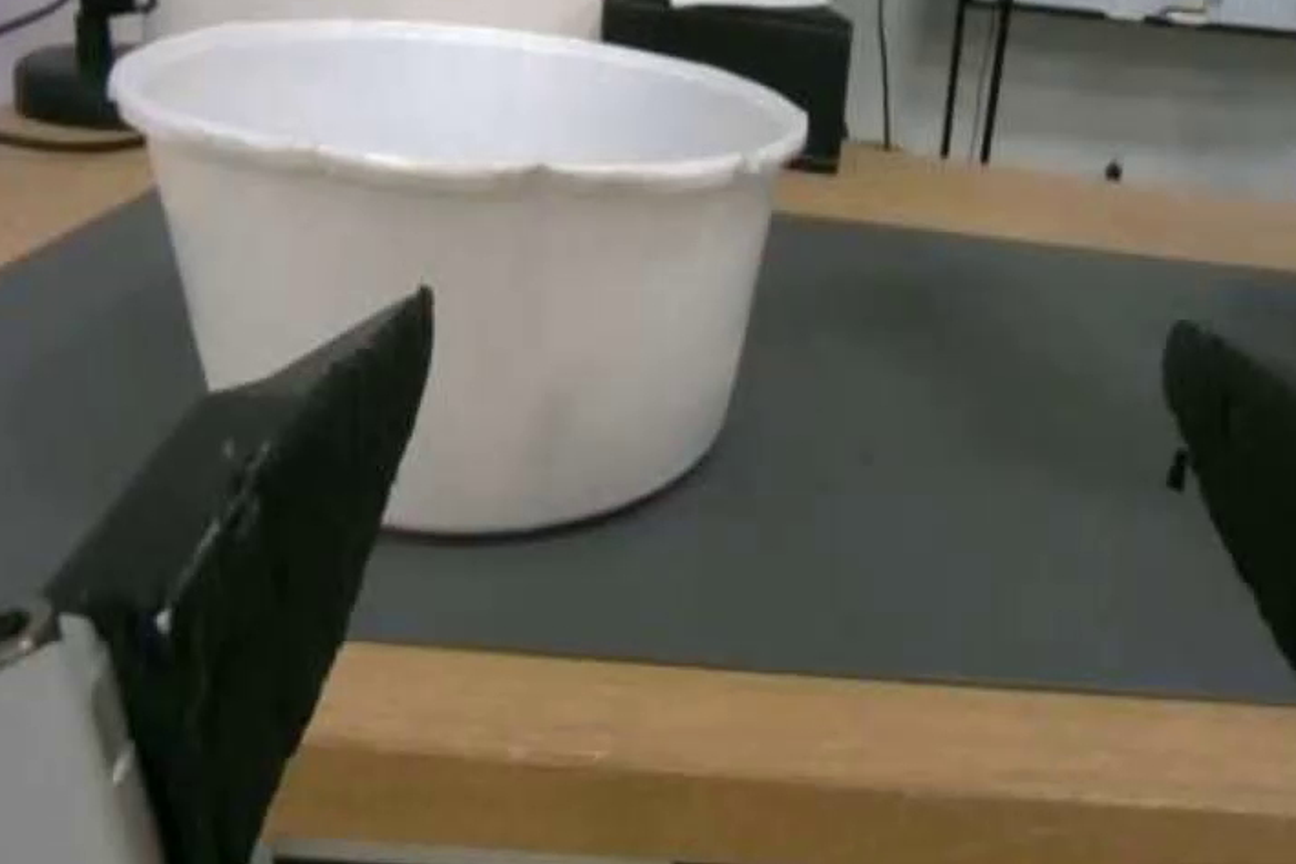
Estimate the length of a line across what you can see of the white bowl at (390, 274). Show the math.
Real size ≈ 17.6 cm
Edges: (176, 257), (750, 304)
Apparent size = √((750 − 176)² + (304 − 257)²) = 576 px
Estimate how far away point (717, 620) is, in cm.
26.1
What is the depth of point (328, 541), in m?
0.094
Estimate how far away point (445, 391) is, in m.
0.247
